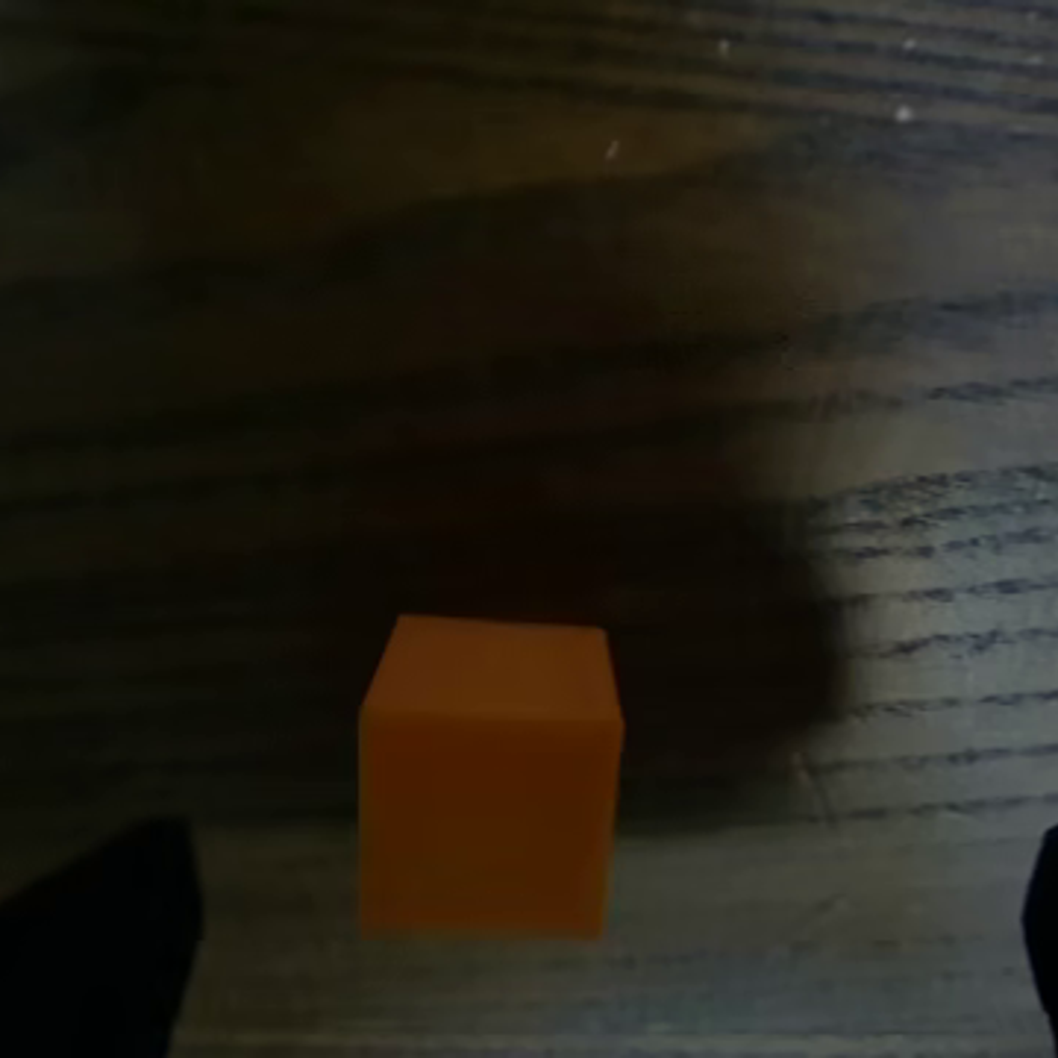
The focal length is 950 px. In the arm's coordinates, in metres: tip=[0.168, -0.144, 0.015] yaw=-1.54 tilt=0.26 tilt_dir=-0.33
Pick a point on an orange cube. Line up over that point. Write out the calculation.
Orange cube: pixel (489, 771)
Where the gripper would land: (603, 881)
Offset right in the picture ≈ -0.012 m
Offset up in the picture ≈ 0.012 m
Picture right, in the arm's axes = (cos(yaw), sin(yaw)) = (cos(-1.54), sin(-1.54)) = (0.031, -1.000)
Picture up, in the arm's axes = (-sin(yaw), cos(yaw)) = (1.000, 0.031)
Move = offset right * picture right + offset up * picture up = -0.012 * (0.031, -1.000) + 0.012 * (1.000, 0.031) = (0.012, 0.012) m
New position = tip + move = (0.168, -0.144) + (0.012, 0.012) = (0.180, -0.132) m
Length of the move = sqrt(0.012^2 + 0.012^2) = 0.017 m
Lined up to begin with (within 0.02 m)? 0.017 < 0.02, so yes
